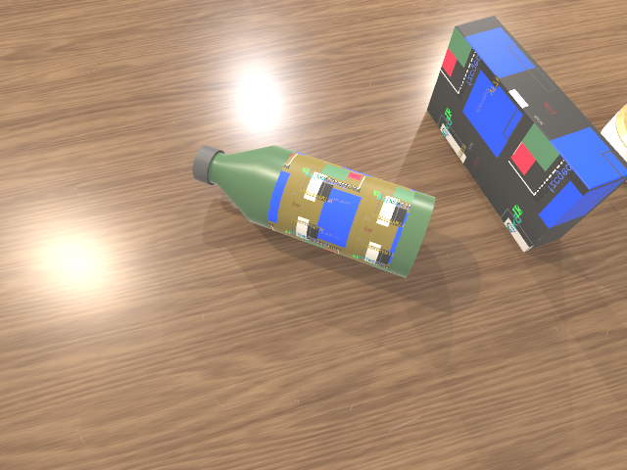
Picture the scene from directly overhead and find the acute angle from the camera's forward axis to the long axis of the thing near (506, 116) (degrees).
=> 22
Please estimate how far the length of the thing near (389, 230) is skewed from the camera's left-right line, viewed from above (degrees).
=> 22
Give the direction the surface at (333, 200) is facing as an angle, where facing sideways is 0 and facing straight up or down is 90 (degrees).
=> 69
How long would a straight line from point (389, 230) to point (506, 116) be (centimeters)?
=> 13
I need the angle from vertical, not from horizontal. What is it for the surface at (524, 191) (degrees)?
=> 0
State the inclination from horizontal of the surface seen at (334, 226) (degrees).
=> 53
